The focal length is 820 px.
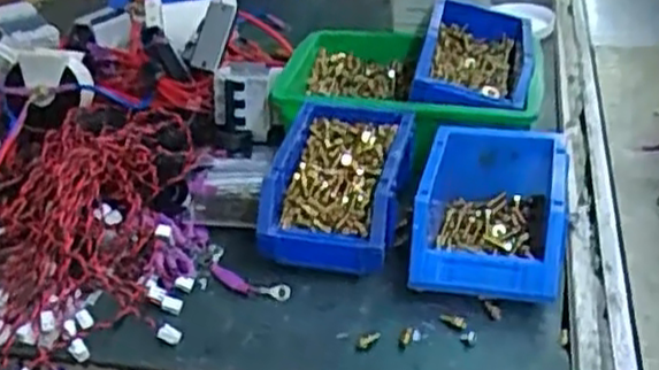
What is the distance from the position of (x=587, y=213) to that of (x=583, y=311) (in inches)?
6.01

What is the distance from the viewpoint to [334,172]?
0.679 meters

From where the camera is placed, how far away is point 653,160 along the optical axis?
78.3 centimetres

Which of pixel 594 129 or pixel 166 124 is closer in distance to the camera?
pixel 166 124

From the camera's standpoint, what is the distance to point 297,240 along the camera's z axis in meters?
0.636

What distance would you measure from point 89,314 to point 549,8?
78.4 centimetres

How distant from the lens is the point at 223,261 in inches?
26.53

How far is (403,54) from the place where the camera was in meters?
0.863

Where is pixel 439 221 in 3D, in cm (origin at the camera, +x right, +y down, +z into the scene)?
(9.0, 2.9, 66.1)

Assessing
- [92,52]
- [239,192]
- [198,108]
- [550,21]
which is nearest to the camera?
[239,192]

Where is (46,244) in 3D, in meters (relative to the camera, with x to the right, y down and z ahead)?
(-0.216, 0.045, 0.624)

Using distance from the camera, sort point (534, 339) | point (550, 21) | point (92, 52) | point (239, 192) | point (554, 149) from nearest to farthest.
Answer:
point (534, 339), point (554, 149), point (239, 192), point (92, 52), point (550, 21)

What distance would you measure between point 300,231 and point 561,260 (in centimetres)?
19.8

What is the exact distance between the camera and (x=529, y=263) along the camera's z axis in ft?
1.927

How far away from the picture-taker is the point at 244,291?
0.642m

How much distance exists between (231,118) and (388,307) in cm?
30.0

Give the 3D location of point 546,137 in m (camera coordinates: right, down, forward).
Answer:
(0.181, -0.040, 0.677)

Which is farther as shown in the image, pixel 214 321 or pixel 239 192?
pixel 239 192

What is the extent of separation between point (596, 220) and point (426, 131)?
17.9cm

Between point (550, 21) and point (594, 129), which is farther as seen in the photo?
point (550, 21)

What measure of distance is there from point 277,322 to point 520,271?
18.3 cm

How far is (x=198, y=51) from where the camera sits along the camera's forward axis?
901mm

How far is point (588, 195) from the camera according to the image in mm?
782
